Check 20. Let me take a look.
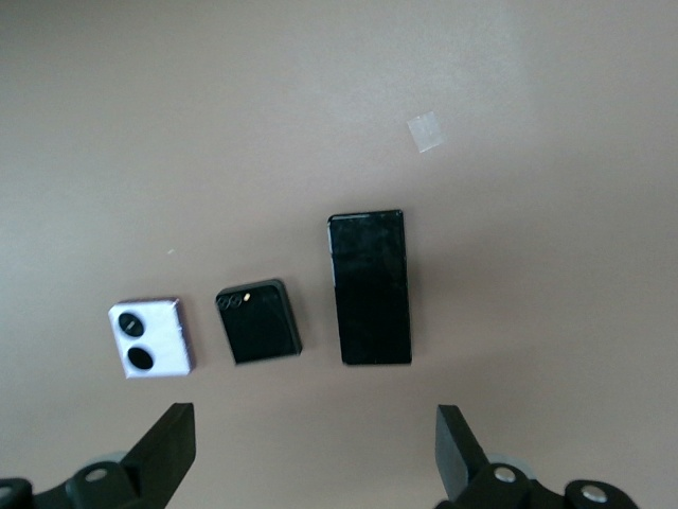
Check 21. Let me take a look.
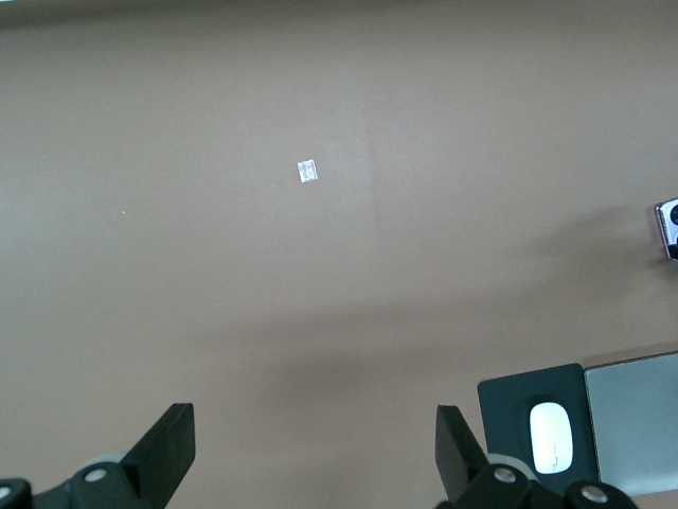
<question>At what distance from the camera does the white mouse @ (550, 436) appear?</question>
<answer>That's 61.3 centimeters.</answer>
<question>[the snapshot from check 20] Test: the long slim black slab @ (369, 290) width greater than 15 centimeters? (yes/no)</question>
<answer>No.</answer>
